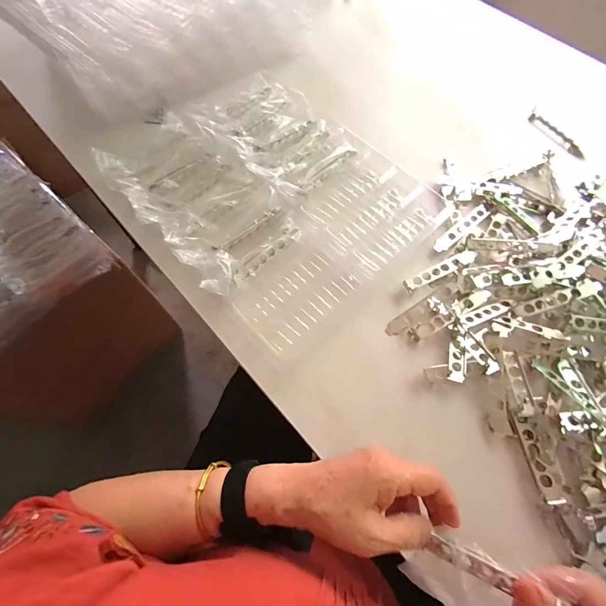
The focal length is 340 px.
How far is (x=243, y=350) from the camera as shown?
1.423 ft

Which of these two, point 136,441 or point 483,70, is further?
point 136,441

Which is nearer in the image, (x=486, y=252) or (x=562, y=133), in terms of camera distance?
(x=486, y=252)

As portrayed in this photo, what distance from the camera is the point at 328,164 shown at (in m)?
0.524

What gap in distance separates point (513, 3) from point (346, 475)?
1.057 metres

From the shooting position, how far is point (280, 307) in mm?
449

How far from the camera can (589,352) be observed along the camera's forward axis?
419 mm

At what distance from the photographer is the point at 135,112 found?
0.607 m

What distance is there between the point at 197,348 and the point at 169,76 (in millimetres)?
921

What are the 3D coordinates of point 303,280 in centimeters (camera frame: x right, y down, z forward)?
(0.1, -3.0, 46.6)

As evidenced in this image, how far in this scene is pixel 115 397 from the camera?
0.996 m

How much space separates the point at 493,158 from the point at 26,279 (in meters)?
0.865

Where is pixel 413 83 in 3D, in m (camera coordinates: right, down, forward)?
(0.217, -0.428, 0.665)

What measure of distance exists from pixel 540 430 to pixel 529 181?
390mm

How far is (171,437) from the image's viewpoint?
3.832 feet

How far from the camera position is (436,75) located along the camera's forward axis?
2.204 feet

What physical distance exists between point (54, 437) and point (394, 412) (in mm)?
926

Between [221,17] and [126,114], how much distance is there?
0.226m

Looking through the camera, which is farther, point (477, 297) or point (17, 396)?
point (17, 396)

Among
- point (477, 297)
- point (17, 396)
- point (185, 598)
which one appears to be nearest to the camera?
point (185, 598)

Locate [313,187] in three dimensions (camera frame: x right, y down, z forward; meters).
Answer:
(0.016, -0.177, 0.523)

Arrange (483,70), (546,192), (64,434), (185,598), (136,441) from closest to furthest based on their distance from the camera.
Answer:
(185,598)
(546,192)
(483,70)
(64,434)
(136,441)

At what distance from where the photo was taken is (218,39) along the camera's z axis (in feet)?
1.866
